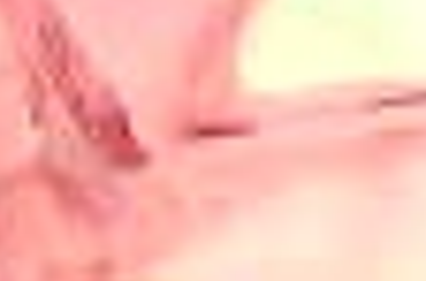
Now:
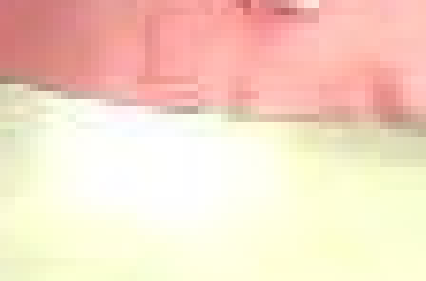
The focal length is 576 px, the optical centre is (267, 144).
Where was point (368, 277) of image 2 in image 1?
out of view
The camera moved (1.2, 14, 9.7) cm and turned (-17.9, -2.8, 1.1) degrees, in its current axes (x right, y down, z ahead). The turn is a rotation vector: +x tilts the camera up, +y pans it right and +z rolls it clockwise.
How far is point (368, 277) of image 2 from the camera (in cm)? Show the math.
Match in image 1: out of view, so can't triangulate
Depth ≈ 30.9 cm
